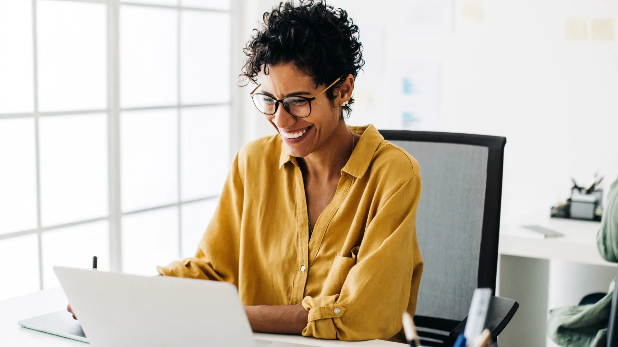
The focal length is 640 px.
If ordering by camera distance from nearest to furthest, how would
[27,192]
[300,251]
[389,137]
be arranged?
[300,251]
[389,137]
[27,192]

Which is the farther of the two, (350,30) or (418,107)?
(418,107)

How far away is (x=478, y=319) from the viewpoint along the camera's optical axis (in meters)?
0.76

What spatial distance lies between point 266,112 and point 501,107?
5.80 feet

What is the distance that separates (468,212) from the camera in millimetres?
1623

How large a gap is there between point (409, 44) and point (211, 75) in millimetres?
980

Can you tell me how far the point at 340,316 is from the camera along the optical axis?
3.88ft

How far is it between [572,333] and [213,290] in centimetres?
144

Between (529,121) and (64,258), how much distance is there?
2.03 m

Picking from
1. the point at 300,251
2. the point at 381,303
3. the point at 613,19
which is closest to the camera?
the point at 381,303

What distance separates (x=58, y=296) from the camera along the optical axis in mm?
1453

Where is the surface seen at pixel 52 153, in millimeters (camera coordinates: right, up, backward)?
(-931, 72, -2332)

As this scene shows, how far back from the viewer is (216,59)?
3199 millimetres

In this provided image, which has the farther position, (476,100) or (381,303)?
(476,100)

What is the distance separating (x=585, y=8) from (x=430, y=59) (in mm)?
700

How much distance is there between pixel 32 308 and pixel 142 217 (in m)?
1.44

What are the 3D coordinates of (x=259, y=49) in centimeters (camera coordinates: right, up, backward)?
(-11, 28, -146)

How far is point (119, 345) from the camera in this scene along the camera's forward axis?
3.39ft

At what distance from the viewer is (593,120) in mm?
2736

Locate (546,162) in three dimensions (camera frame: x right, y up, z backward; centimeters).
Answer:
(105, 5, -283)

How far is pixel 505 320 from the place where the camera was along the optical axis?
1.38 metres

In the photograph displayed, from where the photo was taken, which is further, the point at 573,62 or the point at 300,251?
the point at 573,62

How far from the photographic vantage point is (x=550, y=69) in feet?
9.21
